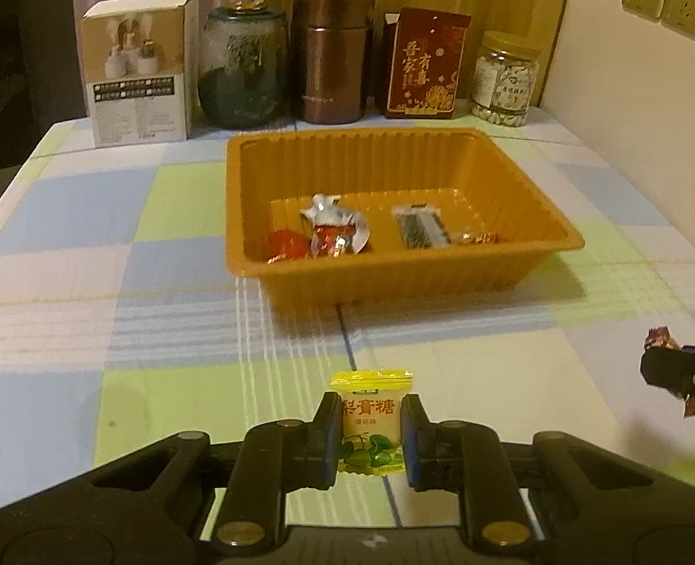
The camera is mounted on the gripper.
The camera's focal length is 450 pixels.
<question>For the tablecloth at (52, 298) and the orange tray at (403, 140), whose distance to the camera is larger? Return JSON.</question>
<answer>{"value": "orange tray"}</answer>
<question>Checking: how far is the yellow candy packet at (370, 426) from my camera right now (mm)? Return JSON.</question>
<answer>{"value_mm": 147}</answer>
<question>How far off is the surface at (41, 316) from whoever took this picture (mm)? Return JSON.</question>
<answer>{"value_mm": 311}</answer>
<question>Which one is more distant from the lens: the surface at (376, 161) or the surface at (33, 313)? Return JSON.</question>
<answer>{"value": "surface at (376, 161)"}</answer>
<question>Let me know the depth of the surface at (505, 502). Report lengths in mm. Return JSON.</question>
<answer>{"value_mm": 66}</answer>
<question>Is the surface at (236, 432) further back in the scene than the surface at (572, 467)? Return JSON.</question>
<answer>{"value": true}</answer>
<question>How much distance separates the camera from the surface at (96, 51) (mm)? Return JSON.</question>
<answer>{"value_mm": 434}</answer>
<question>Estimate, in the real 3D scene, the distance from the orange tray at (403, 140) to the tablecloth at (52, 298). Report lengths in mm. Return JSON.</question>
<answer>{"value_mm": 366}</answer>
